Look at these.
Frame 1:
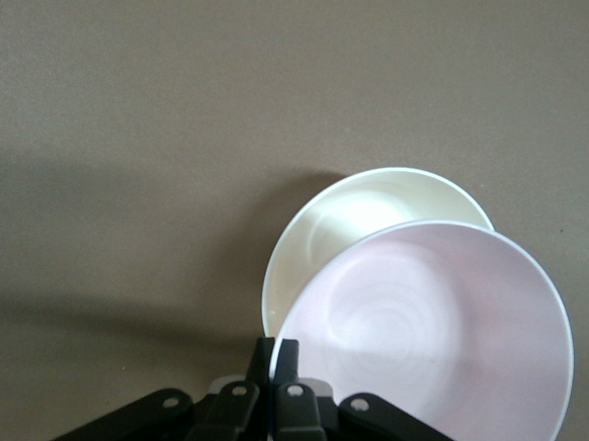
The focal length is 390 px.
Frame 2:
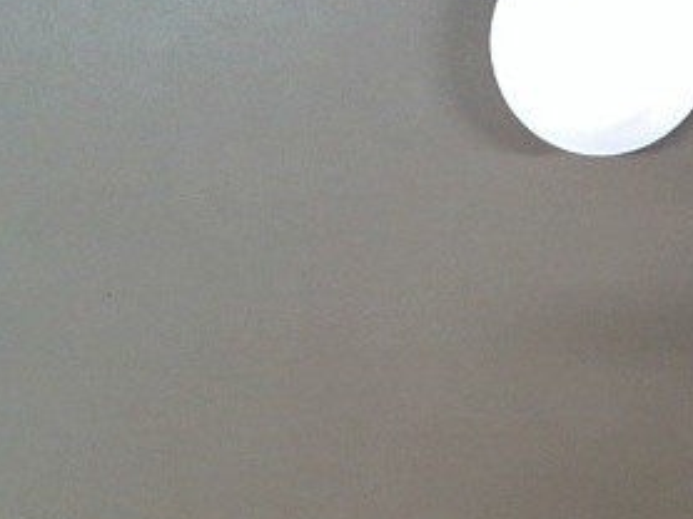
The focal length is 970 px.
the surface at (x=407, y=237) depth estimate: 58.4 cm
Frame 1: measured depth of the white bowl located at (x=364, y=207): 21.0 cm
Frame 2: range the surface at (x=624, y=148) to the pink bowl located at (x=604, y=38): 6.2 cm
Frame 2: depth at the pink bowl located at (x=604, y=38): 52.9 cm
